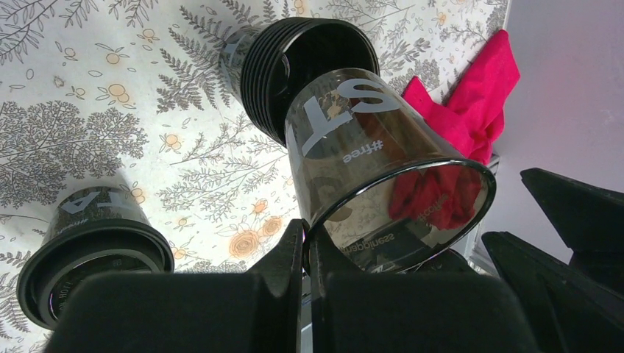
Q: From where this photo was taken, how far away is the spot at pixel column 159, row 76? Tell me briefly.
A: Looks like 10.5 inches.
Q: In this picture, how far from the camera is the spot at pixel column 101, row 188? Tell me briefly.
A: 10.5 inches from the camera.
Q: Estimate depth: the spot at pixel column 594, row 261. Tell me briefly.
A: Close to 8.9 inches.
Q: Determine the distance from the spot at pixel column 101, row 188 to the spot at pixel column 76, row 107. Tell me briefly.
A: About 2.7 inches, straight-line.
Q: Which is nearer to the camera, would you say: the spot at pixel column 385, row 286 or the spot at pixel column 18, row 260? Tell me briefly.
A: Should be the spot at pixel column 385, row 286.
